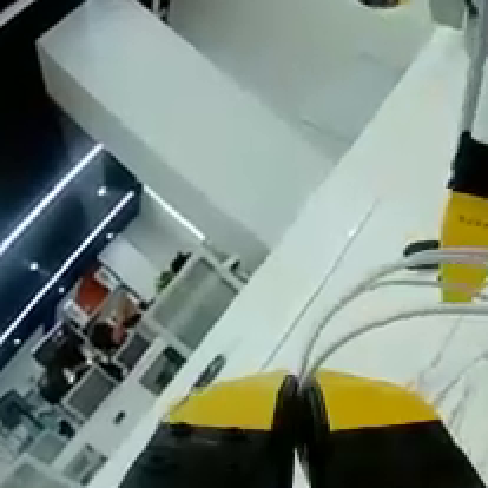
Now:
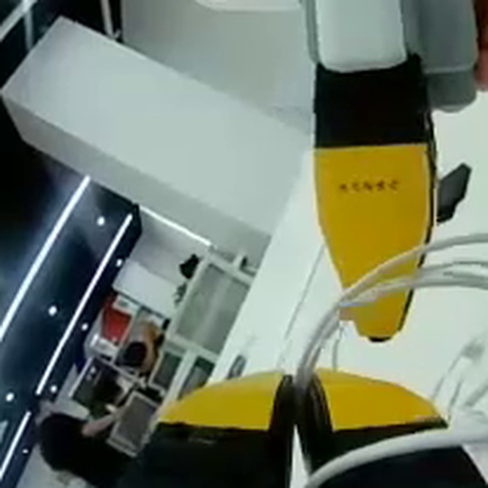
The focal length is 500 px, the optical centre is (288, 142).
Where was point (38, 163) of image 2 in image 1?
[56, 121]
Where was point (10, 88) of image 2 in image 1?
[46, 41]
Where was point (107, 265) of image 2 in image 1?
[97, 235]
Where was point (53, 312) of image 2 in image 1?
[33, 268]
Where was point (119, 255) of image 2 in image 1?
[111, 229]
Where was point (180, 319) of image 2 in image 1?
[160, 305]
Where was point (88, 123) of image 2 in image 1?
[115, 93]
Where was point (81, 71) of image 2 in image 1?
[121, 41]
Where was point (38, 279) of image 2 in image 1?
[27, 233]
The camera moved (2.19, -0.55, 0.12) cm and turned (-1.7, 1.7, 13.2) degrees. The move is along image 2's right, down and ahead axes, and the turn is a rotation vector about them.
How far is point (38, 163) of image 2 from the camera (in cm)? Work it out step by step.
Same point in image 1: (56, 121)
Lens distortion: too large to triangulate
Estimated depth ≈ 385.7 cm
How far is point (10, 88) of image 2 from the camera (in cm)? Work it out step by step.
Same point in image 1: (46, 41)
Lens distortion: too large to triangulate
Estimated depth ≈ 274.8 cm
